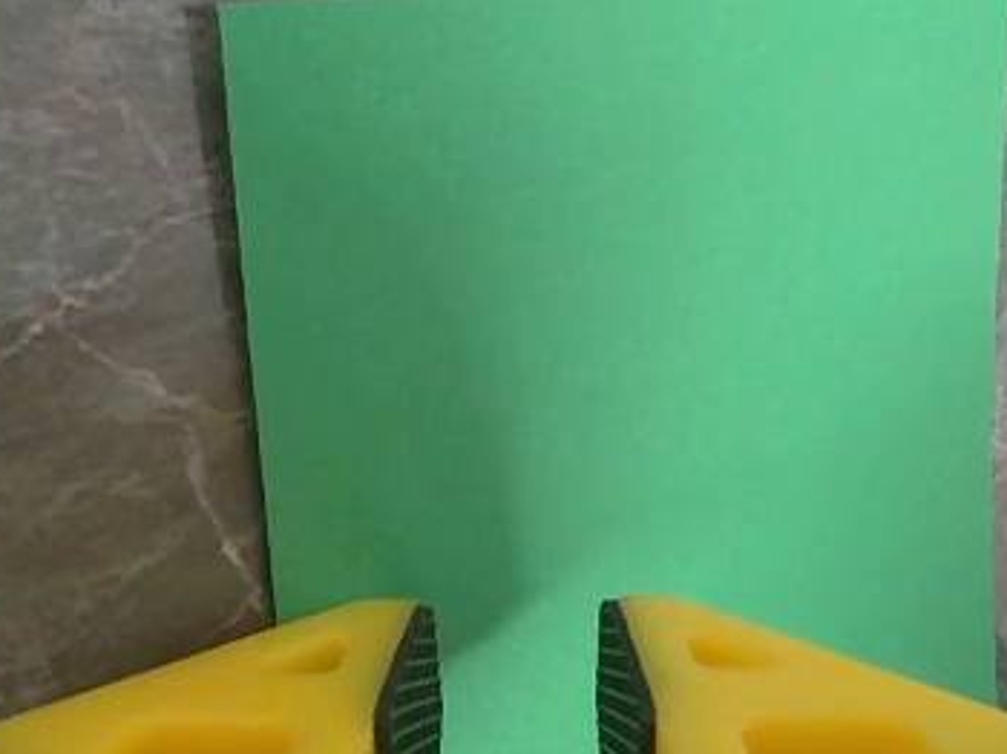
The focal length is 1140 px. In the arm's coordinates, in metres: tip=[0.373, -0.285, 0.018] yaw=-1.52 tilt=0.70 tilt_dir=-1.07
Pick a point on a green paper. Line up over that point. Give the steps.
Green paper: at (622, 260)
Where the gripper would land: (478, 623)
Offset right in the image ≈ 0.016 m
Offset up in the image ≈ 0.030 m
Image right, in the arm's axes = (cos(yaw), sin(yaw)) = (cos(-1.52), sin(-1.52)) = (0.051, -0.999)
Image up, in the arm's axes = (-sin(yaw), cos(yaw)) = (0.999, 0.051)
Move = offset right · image right + offset up · image up = 0.016 · (0.051, -0.999) + 0.030 · (0.999, 0.051) = (0.031, -0.014) m
Goal = tip + move = (0.373, -0.285) + (0.031, -0.014) = (0.404, -0.299) m
Length of the move = √(0.031² + (-0.014)²) = 0.034 m
Lined up already (within 0.02 m)? 0.034 ≥ 0.02, so no
